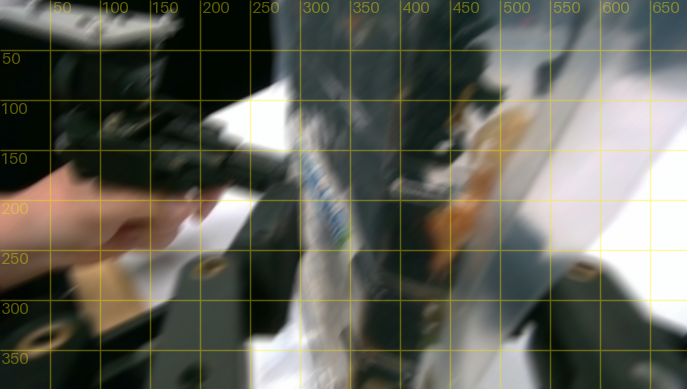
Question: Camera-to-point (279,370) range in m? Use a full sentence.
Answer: The depth of point (279,370) is 0.202 metres.

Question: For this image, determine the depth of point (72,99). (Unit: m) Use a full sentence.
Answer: Measured from the camera, point (72,99) is 0.188 metres away.

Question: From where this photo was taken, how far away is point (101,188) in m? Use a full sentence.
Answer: The depth of point (101,188) is 0.196 metres.

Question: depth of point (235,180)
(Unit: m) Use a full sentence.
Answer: The distance between the lens and point (235,180) is 0.213 metres.

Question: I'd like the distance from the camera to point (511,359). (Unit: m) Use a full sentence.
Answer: Point (511,359) is at a depth of 0.181 metres.

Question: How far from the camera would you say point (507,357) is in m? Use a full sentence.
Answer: Point (507,357) lies at roughly 0.182 metres from the camera.

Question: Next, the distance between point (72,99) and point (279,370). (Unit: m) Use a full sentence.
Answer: The direct distance between point (72,99) and point (279,370) works out to 0.188 metres.

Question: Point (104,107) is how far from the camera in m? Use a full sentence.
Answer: Measured from the camera, point (104,107) is 0.195 metres away.

